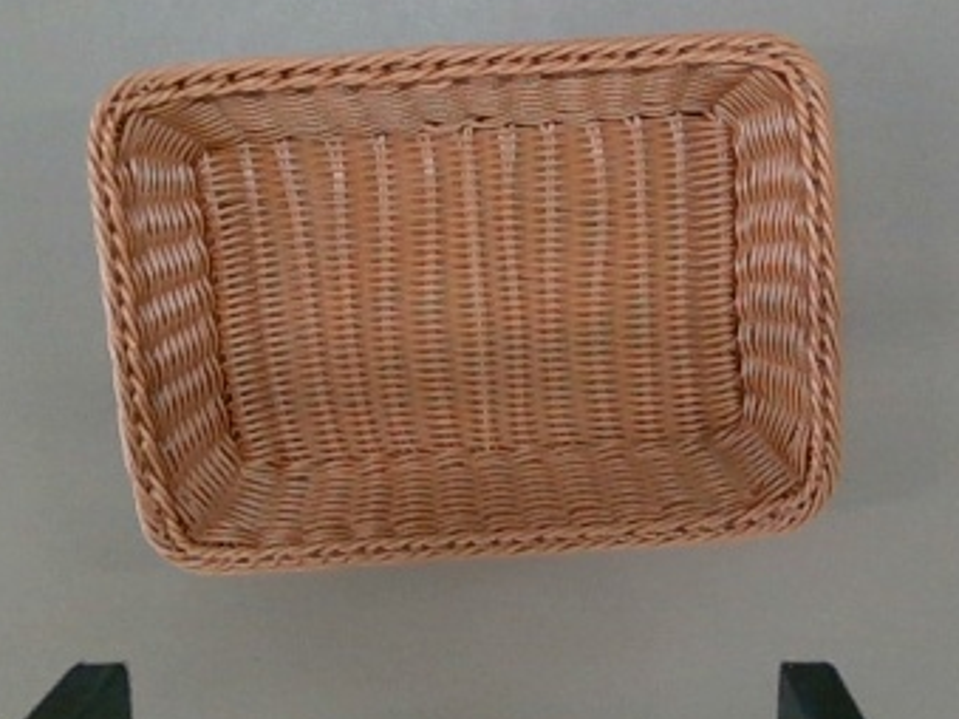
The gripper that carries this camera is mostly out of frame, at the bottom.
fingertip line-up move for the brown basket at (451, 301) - 30 mm to the left, then 11 mm up
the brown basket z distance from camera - 574 mm
